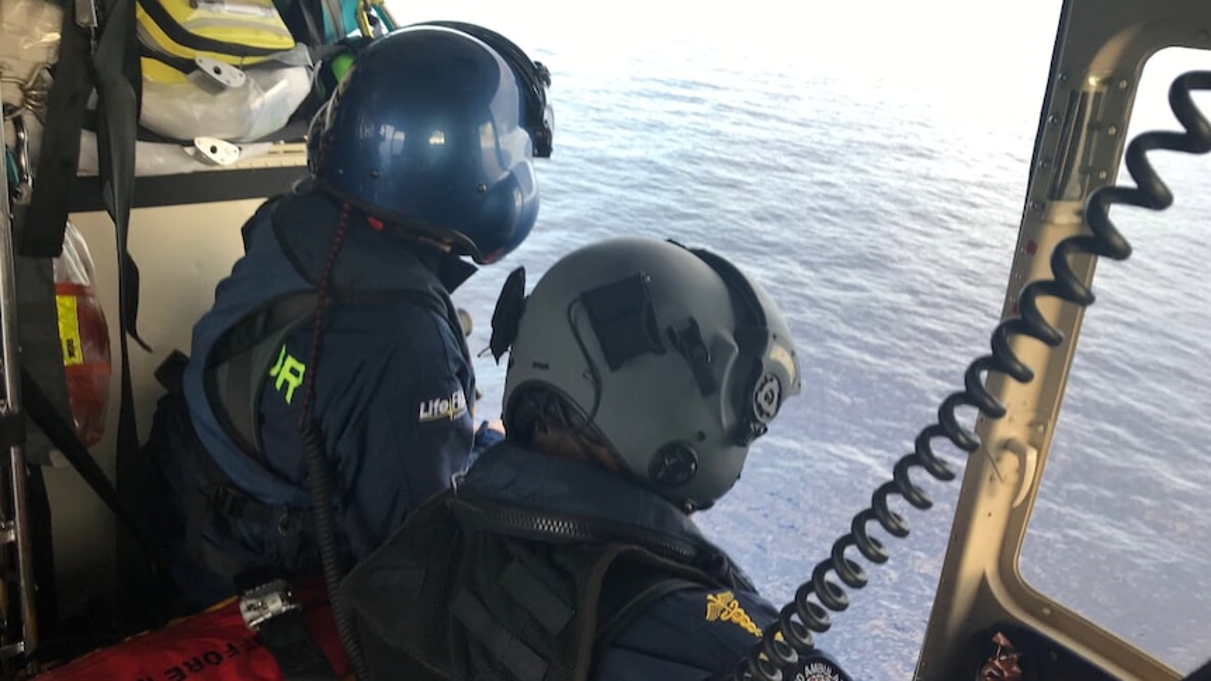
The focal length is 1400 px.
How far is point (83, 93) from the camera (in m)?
1.707
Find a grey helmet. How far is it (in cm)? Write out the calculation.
Location: (656, 358)
Endpoints: (507, 285), (766, 423)
Apparent size = √((766 − 507)² + (423 − 285)²) = 293 px
Actual size ≈ 27.3 cm
Depth = focal length × actual size ÷ apparent size = 1400 × 27.3 ÷ 293 = 130.4 cm
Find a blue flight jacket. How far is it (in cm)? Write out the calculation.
Location: (354, 382)
Endpoints: (298, 570), (363, 214)
Apparent size = √((363 − 298)² + (570 − 214)²) = 362 px
Actual size ≈ 42.0 cm
Depth = focal length × actual size ÷ apparent size = 1400 × 42.0 ÷ 362 = 162.4 cm
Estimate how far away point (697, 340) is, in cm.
129.3
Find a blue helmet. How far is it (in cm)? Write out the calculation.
Location: (440, 136)
Endpoints: (333, 94), (535, 179)
Apparent size = √((535 − 333)² + (179 − 94)²) = 219 px
Actual size ≈ 26.4 cm
Depth = focal length × actual size ÷ apparent size = 1400 × 26.4 ÷ 219 = 168.8 cm
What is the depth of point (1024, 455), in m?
1.340
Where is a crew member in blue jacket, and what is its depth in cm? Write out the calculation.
Location: (356, 313)
Endpoints: (212, 600), (491, 31)
Apparent size = √((491 − 212)² + (600 − 31)²) = 634 px
Actual size ≈ 75.3 cm
Depth = focal length × actual size ÷ apparent size = 1400 × 75.3 ÷ 634 = 166.3 cm
